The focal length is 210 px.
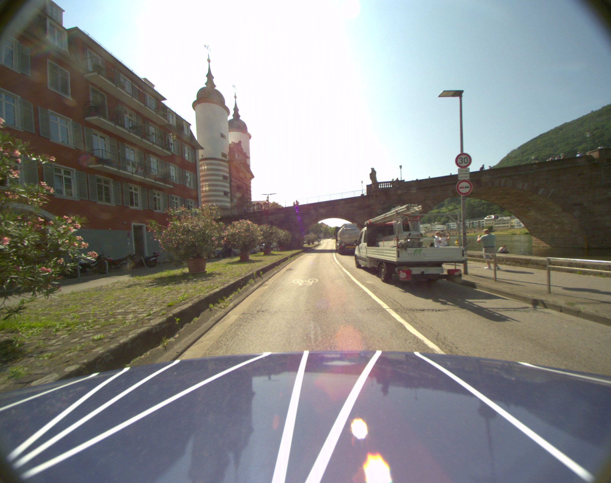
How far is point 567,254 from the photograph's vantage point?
101ft

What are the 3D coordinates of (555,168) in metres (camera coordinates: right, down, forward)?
(33.16, -10.06, 28.57)

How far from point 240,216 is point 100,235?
64.3 feet

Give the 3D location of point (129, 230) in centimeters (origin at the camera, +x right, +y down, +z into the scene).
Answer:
(-1632, -122, 1973)

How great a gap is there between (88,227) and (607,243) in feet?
184

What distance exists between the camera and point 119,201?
62.1ft

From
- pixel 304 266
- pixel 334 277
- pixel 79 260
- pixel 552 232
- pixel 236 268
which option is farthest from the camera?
pixel 552 232

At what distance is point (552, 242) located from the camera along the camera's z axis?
32.9 meters

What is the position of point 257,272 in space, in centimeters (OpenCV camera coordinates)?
(-209, 123, 915)

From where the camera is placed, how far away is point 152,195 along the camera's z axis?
22.3 metres

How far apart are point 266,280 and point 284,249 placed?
1940cm

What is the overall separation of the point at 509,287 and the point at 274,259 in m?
12.5

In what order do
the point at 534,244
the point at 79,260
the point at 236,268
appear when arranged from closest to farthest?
the point at 79,260, the point at 236,268, the point at 534,244

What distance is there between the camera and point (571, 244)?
30.2 m

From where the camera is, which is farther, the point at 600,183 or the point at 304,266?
the point at 600,183

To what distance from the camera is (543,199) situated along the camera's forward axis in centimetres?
2954

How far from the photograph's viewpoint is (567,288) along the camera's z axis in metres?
6.10

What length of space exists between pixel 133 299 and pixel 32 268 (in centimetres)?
272

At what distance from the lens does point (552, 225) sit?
32.0m

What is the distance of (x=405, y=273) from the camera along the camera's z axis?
6.91 m

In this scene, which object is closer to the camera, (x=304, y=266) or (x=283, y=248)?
(x=304, y=266)

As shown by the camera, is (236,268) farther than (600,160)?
No

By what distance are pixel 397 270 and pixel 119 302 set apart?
7.26 metres
